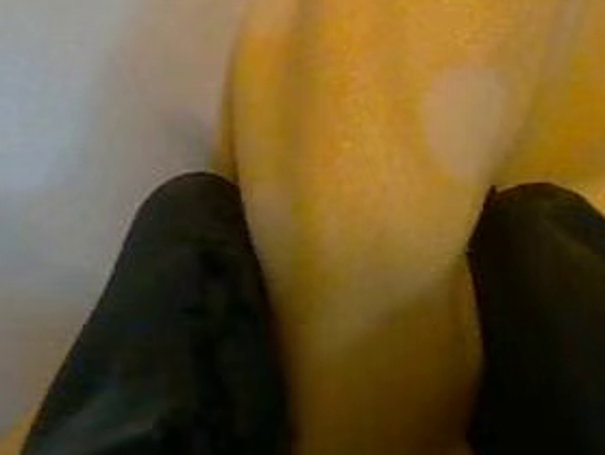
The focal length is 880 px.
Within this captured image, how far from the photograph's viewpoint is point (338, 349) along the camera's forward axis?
73mm

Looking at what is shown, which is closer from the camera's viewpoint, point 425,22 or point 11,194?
point 425,22

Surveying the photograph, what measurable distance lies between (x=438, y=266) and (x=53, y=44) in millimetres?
48

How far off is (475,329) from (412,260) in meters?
0.01

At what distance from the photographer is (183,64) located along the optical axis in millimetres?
93

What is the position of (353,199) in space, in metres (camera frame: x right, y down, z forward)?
(0.004, -0.002, 0.071)

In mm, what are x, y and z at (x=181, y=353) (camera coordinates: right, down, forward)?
(-8, 9, 63)

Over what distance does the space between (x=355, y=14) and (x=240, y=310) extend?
0.03 m

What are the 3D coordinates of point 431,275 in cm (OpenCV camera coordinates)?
(1.1, 0.4, 7.4)

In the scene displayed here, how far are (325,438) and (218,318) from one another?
0.01 meters

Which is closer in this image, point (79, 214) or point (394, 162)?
point (394, 162)

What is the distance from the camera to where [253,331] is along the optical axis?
0.07 metres

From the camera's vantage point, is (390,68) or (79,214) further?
(79,214)

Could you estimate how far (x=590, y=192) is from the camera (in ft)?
0.31

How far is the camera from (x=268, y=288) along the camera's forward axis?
0.07 metres

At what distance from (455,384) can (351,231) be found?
0.02 meters

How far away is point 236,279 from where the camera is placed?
70 millimetres

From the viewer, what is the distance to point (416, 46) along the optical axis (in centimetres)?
7.3

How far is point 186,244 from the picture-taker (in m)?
0.07

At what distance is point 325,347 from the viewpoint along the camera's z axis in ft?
0.24
